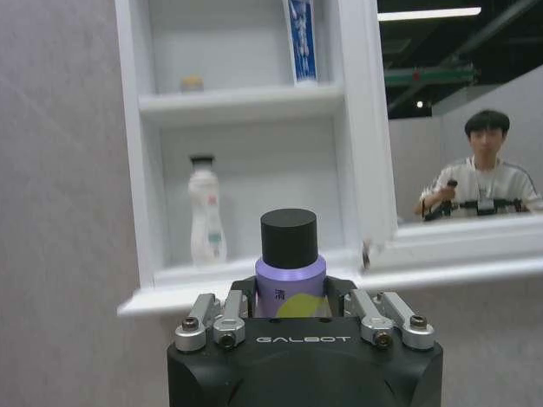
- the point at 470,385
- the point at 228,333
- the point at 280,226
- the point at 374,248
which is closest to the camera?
the point at 228,333

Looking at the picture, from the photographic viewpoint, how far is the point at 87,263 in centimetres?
52.1

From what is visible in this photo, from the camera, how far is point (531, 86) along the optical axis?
1.622 ft

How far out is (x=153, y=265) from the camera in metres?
0.422

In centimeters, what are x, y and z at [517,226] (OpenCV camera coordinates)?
(30.9, 2.9, 42.1)

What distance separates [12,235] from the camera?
51.8cm

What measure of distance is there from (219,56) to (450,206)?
0.400 m

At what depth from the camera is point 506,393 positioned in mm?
541

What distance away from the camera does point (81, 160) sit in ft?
1.719

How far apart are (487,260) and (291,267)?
0.325 meters

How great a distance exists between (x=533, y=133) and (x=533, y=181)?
0.074 meters

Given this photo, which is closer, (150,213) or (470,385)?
(150,213)

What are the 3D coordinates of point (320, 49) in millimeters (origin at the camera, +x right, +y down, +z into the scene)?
(71, -224, 498)

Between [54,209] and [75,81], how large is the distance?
19.9cm

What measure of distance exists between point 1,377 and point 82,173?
33.8 cm

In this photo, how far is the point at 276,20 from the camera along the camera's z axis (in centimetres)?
52.6

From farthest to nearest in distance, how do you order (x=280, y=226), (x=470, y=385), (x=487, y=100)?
(x=470, y=385), (x=487, y=100), (x=280, y=226)

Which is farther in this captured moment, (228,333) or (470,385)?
(470,385)

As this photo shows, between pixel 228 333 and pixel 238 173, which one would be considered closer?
pixel 228 333

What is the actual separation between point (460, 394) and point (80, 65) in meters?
0.797

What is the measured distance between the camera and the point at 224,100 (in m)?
0.448

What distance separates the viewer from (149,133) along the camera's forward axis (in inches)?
18.59

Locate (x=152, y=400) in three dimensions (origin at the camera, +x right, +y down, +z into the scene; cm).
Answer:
(-18.6, 30.8, 52.3)
